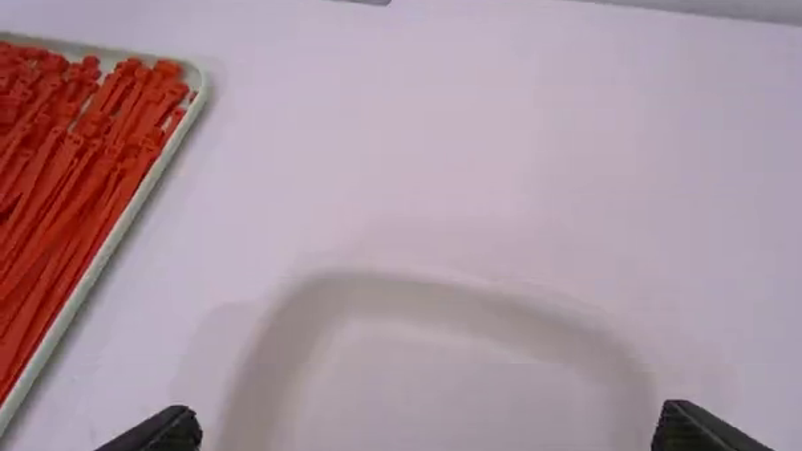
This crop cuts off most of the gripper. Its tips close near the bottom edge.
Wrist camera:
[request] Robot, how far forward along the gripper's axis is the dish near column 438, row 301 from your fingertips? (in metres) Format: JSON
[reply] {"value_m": 0.153}
